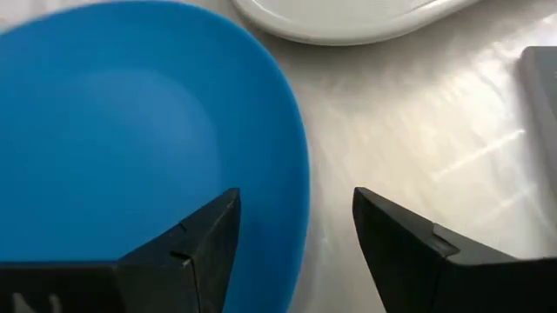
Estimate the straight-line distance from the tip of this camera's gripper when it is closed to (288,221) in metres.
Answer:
0.009

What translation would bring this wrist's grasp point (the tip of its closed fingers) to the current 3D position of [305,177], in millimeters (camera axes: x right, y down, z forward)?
(1, -10, 3)

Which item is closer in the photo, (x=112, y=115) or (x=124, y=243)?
(x=124, y=243)

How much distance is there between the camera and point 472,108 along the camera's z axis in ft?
0.459

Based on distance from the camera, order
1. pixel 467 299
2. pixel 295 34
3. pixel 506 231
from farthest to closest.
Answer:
pixel 295 34 > pixel 506 231 > pixel 467 299

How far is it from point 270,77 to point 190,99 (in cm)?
4.9

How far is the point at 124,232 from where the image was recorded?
0.429ft

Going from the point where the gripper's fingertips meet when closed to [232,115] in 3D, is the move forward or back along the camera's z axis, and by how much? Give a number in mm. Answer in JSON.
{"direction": "forward", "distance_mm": 32}

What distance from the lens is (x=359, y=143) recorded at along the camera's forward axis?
0.465ft

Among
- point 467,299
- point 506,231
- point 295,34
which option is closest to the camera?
point 467,299

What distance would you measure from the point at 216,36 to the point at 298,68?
0.163 feet

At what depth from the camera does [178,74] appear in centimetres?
15.9

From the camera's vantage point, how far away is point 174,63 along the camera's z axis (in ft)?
0.524

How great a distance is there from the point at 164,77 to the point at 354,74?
0.108m

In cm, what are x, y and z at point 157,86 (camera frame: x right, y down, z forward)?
(-6.8, -3.9, 16.0)

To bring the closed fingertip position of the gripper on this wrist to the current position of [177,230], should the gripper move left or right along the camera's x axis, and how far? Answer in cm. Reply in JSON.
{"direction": "left", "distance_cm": 3.6}

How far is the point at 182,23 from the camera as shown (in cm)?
15.3

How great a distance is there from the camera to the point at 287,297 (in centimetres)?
10.2

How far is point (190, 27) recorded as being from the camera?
0.152 m

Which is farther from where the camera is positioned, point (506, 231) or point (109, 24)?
point (109, 24)

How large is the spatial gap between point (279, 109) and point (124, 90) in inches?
3.85

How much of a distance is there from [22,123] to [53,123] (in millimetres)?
19

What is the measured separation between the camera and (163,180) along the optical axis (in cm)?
14.0

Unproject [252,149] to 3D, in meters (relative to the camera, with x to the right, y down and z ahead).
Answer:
(-0.011, -0.003, 0.131)

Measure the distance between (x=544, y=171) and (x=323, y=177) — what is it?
95 mm

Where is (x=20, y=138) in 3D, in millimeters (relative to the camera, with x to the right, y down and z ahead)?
(-146, -10, 160)

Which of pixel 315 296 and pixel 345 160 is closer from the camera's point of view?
pixel 315 296
